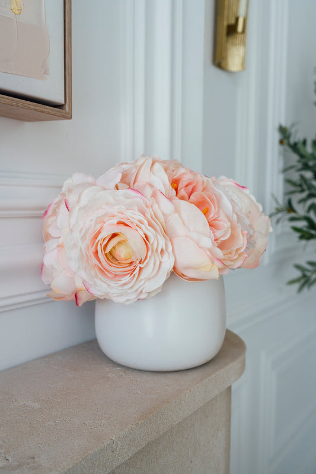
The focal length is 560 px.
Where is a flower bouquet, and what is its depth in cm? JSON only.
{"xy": [146, 231], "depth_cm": 58.5}
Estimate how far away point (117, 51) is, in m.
0.848
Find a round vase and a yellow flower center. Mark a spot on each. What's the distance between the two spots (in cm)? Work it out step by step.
Round vase: at (165, 326), depth ≈ 65.0 cm
Yellow flower center: at (118, 249), depth ≈ 59.6 cm
Difference in the image plane ≈ 10.4 cm
Depth difference = 65.0 − 59.6 = 5.4 cm
Distance = √(difference in the image plane² + depth difference²) = √(10.4² + 5.4²) = 11.7 cm
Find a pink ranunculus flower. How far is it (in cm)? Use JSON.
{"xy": [56, 242], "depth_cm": 65.8}
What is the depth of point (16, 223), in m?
0.717
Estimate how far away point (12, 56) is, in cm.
61.8
